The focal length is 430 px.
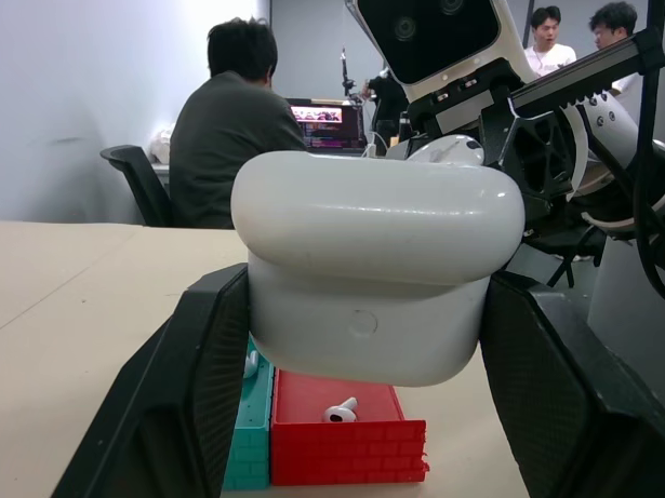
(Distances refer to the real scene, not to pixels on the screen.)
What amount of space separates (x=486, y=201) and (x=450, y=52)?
0.333 feet

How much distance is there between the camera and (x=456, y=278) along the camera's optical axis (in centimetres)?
8.0

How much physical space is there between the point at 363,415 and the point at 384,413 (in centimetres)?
1.3

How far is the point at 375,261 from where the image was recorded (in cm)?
7.8

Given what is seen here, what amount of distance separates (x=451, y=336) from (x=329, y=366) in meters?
0.03

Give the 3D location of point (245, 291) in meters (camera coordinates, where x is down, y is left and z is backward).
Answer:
(0.009, 0.019, -0.093)

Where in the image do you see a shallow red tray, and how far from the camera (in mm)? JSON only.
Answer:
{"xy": [345, 428], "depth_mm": 201}

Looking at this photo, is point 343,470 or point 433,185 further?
point 343,470

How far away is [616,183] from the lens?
241mm

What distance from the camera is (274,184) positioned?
3.13 inches

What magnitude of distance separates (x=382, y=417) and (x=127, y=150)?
920 mm

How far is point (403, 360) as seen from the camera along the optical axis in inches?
3.53

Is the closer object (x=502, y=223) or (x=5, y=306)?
(x=502, y=223)

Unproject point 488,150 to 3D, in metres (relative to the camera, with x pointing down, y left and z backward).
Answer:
(-0.030, -0.046, -0.127)

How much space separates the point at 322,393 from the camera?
27.8 centimetres

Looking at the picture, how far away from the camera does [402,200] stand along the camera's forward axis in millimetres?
76

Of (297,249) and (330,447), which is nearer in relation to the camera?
(297,249)

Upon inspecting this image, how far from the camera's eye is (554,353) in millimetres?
66
